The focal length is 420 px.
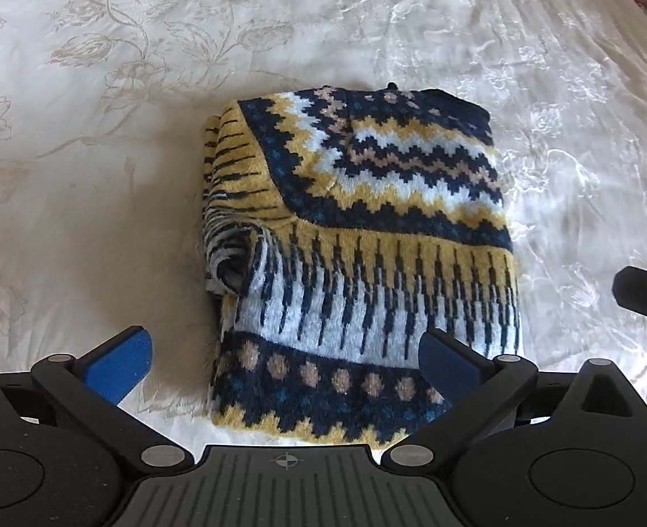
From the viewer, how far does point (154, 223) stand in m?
0.25

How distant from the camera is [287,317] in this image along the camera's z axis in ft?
0.65

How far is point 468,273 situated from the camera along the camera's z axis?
245mm

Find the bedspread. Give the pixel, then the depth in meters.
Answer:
(64, 83), 0.276 meters

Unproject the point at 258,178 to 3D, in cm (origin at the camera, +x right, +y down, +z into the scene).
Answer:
(-3.8, -5.1, 24.5)

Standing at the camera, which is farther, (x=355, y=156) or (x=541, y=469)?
(x=355, y=156)

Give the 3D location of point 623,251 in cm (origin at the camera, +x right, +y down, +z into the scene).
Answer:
(31.8, -0.6, 36.0)

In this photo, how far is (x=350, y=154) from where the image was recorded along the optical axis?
27.0 cm

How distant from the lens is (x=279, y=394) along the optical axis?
0.18 metres

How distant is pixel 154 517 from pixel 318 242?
0.19 m

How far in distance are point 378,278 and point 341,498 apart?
0.577 feet

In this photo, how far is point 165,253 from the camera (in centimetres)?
24.2

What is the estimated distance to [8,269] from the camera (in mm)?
199

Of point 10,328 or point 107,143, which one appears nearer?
point 10,328

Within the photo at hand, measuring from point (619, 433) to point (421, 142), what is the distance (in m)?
0.26

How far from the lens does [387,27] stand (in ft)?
1.35

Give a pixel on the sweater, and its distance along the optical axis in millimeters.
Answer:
[359, 247], 237 millimeters

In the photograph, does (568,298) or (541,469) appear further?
(568,298)

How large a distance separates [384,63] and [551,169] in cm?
20.2
